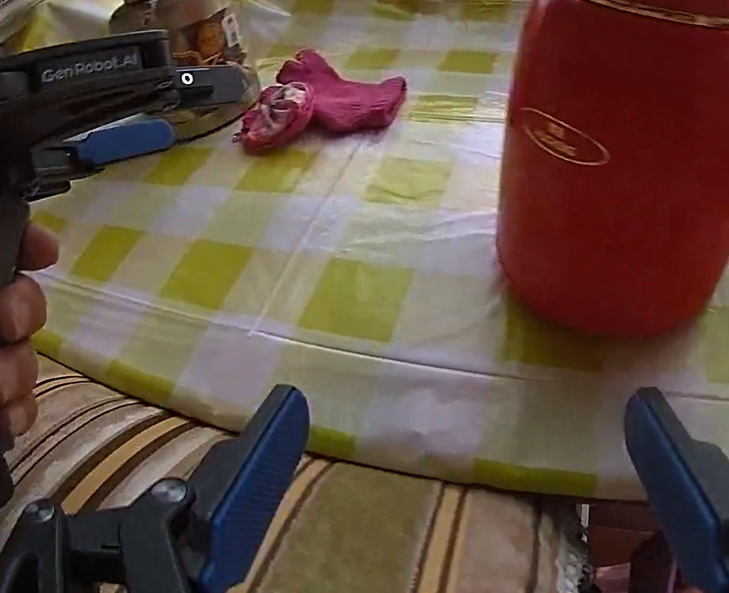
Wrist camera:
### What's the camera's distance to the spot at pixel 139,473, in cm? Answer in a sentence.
The z-distance from the camera to the spot at pixel 139,473 is 20.5 centimeters.

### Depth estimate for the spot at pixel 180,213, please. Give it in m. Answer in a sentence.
The spot at pixel 180,213 has a depth from the camera of 0.378 meters.

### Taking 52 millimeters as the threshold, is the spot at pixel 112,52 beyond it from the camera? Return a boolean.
True

